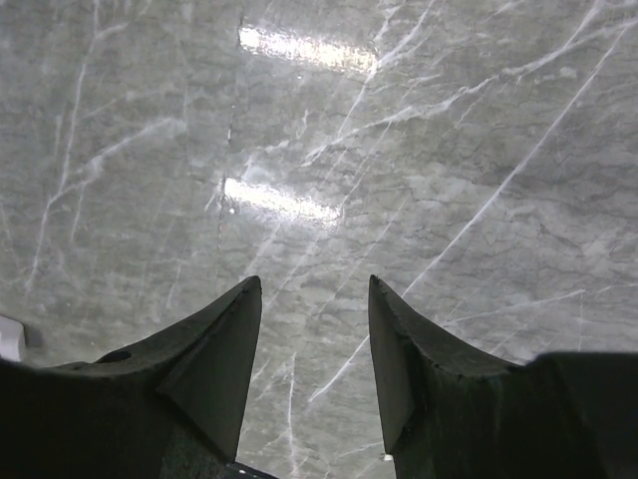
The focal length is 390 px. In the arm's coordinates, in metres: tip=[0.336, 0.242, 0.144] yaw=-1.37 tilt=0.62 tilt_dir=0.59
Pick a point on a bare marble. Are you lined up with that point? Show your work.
Bare marble: at (440, 147)
Where the gripper would land if lowered straight down: (370, 209)
Error right in the picture ≈ 0.042 m
Error up in the picture ≈ 0.042 m
Picture right, in the arm's axes = (cos(yaw), sin(yaw)) = (cos(-1.37), sin(-1.37)) = (0.199, -0.980)
Picture up, in the arm's axes = (-sin(yaw), cos(yaw)) = (0.980, 0.199)
Move = error right × picture right + error up × picture up = 0.042 × (0.199, -0.980) + 0.042 × (0.980, 0.199) = (0.050, -0.033) m
New position = tip + move = (0.336, 0.242) + (0.050, -0.033) = (0.386, 0.209) m
Length of the move = √(0.050² + (-0.033)²) = 0.060 m
Lined up (within 0.02 m)? 0.060 ≥ 0.02, so no
